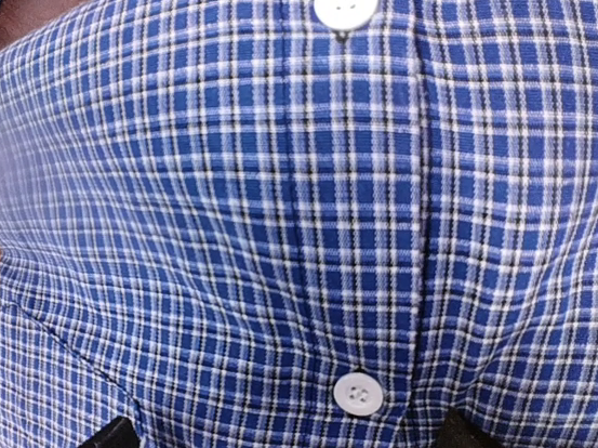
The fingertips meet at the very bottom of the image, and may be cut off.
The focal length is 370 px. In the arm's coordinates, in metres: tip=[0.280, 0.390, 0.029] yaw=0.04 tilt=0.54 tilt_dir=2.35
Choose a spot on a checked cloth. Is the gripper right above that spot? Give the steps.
Checked cloth: pixel (256, 208)
Going straight down, the gripper lands at: (294, 438)
Error right in the image ≈ -0.002 m
Error up in the image ≈ 0.064 m
Image right, in the arm's axes = (cos(yaw), sin(yaw)) = (cos(0.04), sin(0.04)) = (0.999, 0.040)
Image up, in the arm's axes = (-sin(yaw), cos(yaw)) = (-0.040, 0.999)
Move = error right × image right + error up × image up = -0.002 × (0.999, 0.040) + 0.064 × (-0.040, 0.999) = (-0.005, 0.064) m
Target = tip + move = (0.280, 0.390) + (-0.005, 0.064) = (0.275, 0.454) m
Length of the move = √((-0.005)² + 0.064²) = 0.064 m
Lined up (within 0.02 m)? 0.064 ≥ 0.02, so no
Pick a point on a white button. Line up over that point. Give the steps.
White button: pixel (357, 393)
Going straight down, the gripper lands at: (294, 438)
Error right in the image ≈ 0.017 m
Error up in the image ≈ 0.014 m
Image right, in the arm's axes = (cos(yaw), sin(yaw)) = (cos(0.04), sin(0.04)) = (0.999, 0.040)
Image up, in the arm's axes = (-sin(yaw), cos(yaw)) = (-0.040, 0.999)
Move = error right × image right + error up × image up = 0.017 × (0.999, 0.040) + 0.014 × (-0.040, 0.999) = (0.016, 0.015) m
Target = tip + move = (0.280, 0.390) + (0.016, 0.015) = (0.296, 0.405) m
Length of the move = √(0.016² + 0.015²) = 0.022 m
Lined up already (within 0.02 m)? 0.022 ≥ 0.02, so no
